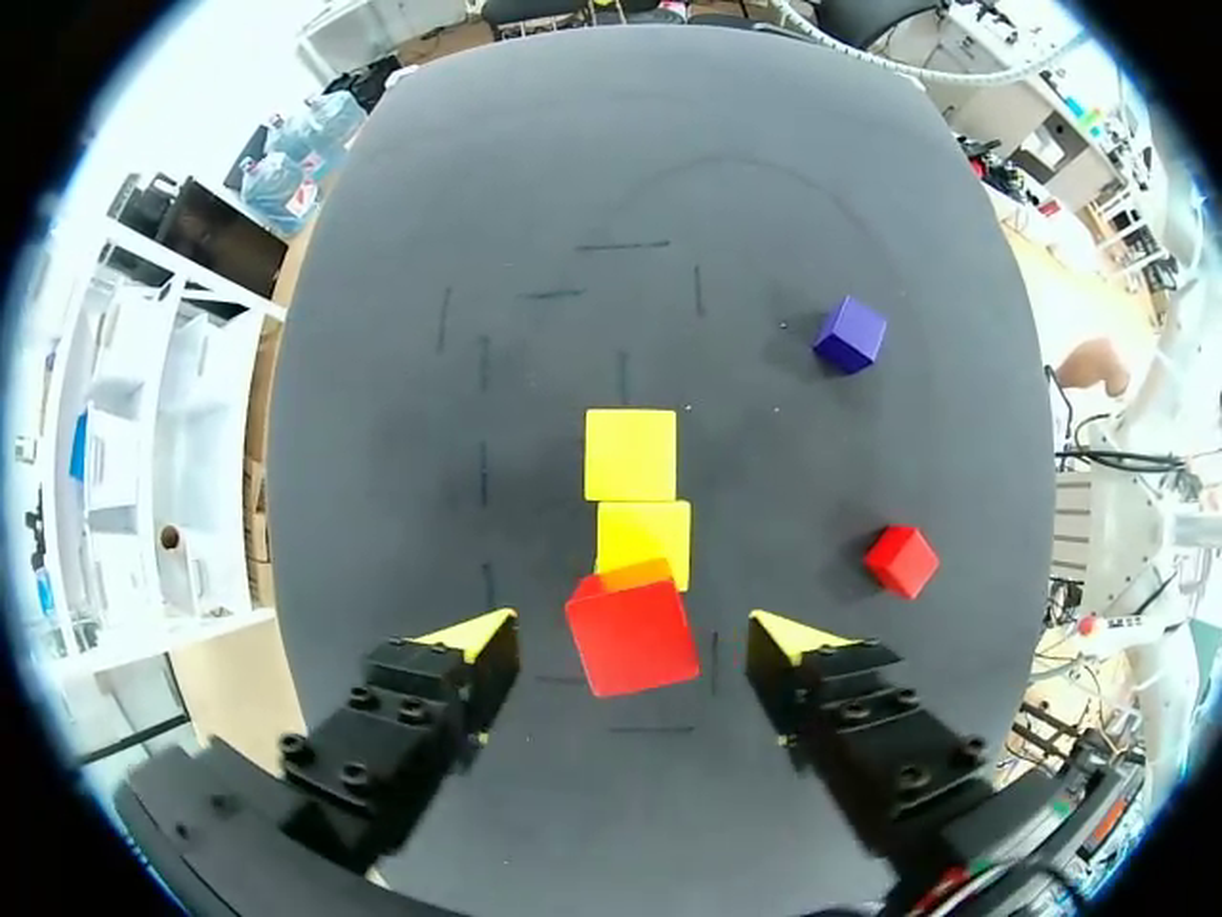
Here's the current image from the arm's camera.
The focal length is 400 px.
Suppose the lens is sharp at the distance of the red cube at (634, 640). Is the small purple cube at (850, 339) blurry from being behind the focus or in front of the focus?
behind the focus
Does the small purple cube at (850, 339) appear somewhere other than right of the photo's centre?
no
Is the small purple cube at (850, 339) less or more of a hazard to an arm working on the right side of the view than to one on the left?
more
